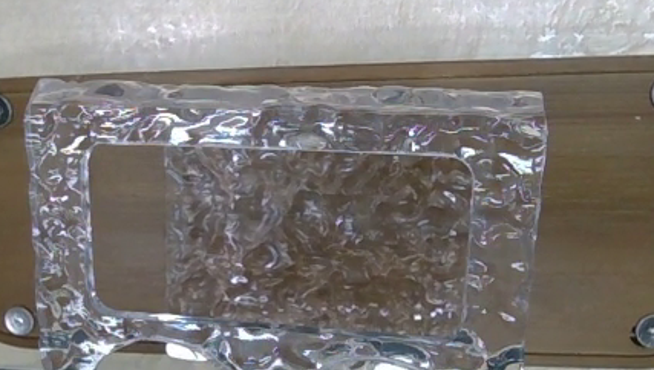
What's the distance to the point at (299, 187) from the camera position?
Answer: Around 0.124 meters.
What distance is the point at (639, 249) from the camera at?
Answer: 0.214 meters or so.
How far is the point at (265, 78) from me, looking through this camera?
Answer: The depth is 0.230 meters.
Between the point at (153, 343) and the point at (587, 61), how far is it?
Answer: 0.152 meters or so.
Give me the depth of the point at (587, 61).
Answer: Depth: 0.208 meters.
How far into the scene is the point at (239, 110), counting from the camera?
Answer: 0.123 meters or so.
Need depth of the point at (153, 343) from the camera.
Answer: Roughly 0.135 meters from the viewpoint.
